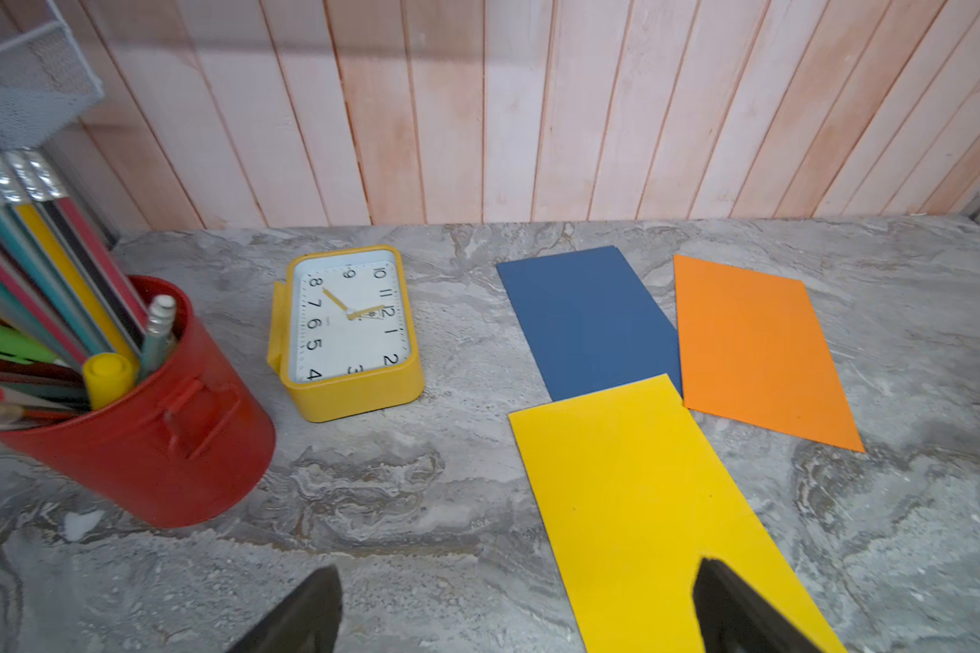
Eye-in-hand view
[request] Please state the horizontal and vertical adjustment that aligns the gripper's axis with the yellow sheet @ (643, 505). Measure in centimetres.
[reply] Right by 8.8 centimetres; down by 12.6 centimetres
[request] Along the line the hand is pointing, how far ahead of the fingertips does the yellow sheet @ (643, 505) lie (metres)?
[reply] Approx. 0.141 metres
